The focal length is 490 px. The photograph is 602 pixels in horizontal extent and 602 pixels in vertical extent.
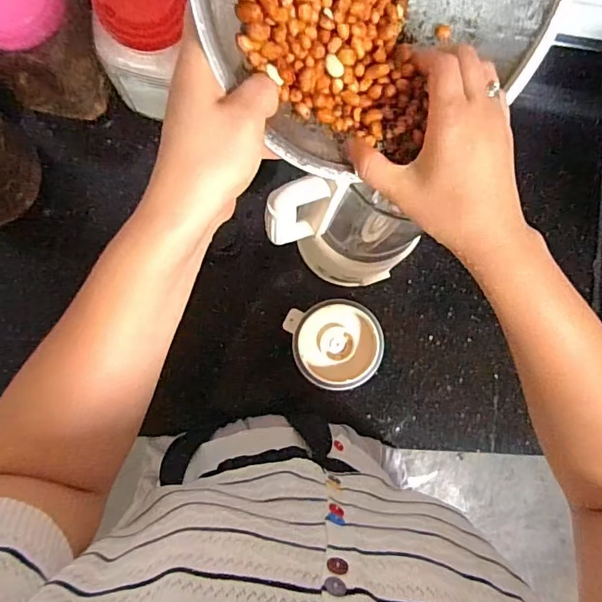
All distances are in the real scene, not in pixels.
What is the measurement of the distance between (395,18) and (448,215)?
0.463 ft

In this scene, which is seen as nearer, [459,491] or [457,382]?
[457,382]

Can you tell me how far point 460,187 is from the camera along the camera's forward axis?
12.24 inches

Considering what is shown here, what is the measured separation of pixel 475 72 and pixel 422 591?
316 millimetres

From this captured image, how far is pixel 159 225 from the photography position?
0.285m

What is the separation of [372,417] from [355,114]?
432mm

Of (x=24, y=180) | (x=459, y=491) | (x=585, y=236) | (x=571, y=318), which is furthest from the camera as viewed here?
(x=459, y=491)

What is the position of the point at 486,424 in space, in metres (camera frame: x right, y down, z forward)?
(0.269, 0.180, 0.678)

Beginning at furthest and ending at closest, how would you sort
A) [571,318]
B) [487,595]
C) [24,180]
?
[24,180] > [571,318] > [487,595]

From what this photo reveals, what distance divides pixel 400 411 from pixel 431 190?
427 millimetres

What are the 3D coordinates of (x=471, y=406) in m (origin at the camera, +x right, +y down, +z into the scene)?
(0.247, 0.153, 0.679)

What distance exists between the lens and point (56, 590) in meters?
0.233

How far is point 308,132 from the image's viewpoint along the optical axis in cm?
35.0

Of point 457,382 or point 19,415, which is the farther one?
point 457,382

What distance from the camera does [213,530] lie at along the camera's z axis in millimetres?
281

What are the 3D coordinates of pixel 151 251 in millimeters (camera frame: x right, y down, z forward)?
(-82, -26, 287)

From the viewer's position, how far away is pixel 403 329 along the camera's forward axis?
0.683 metres

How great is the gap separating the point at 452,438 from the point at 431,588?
443 millimetres

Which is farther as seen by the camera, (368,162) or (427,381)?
(427,381)

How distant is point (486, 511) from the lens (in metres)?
1.432

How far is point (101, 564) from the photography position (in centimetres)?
26.5

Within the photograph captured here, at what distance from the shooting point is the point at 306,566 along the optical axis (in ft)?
0.864

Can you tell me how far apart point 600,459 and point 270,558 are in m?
0.224
